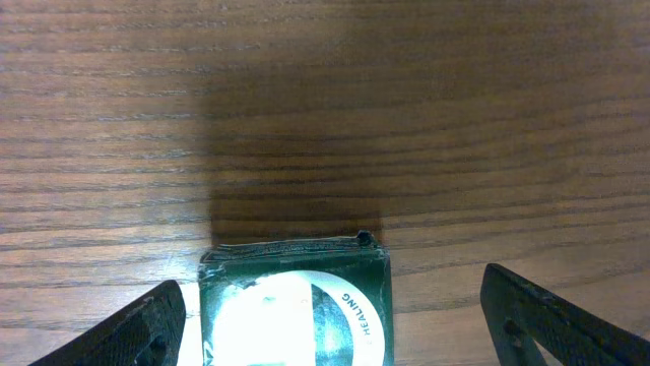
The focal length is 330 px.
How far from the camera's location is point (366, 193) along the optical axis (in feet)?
0.423

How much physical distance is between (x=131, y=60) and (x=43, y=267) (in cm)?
8.2

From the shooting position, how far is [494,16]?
5.04 inches

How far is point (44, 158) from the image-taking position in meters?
0.116

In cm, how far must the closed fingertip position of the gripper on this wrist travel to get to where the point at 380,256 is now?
2.4

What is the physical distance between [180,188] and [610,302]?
0.619 feet

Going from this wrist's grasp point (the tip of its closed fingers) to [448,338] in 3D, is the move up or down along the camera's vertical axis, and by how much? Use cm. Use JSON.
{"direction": "down", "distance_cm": 3.1}

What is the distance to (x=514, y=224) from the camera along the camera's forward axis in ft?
0.448

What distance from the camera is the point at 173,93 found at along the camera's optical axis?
118 mm

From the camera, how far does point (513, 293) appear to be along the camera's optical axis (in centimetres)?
7.5

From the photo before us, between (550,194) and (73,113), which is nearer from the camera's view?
(73,113)

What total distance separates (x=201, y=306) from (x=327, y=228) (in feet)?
0.171

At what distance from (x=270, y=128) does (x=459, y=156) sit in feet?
0.247

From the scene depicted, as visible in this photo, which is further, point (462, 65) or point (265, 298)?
point (462, 65)

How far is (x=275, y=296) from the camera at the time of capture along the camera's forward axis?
0.335 feet

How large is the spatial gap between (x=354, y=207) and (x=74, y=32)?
117 mm

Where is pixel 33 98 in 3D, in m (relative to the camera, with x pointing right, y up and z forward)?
(-0.101, 0.029, 0.113)

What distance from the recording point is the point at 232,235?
0.125 metres

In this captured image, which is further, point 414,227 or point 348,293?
point 414,227

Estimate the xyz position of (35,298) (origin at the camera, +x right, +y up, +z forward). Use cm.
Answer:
(-10.5, -4.3, 11.9)

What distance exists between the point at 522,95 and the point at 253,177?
0.112 meters

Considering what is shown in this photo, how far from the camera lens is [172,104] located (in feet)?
0.389

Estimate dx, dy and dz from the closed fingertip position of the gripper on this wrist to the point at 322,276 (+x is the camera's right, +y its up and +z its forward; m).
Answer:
(0.000, 0.005, 0.008)

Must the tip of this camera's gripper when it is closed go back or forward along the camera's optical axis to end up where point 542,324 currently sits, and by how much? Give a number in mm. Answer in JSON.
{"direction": "back", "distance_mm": 32}

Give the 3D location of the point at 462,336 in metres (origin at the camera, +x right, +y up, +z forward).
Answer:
(0.060, -0.065, 0.139)
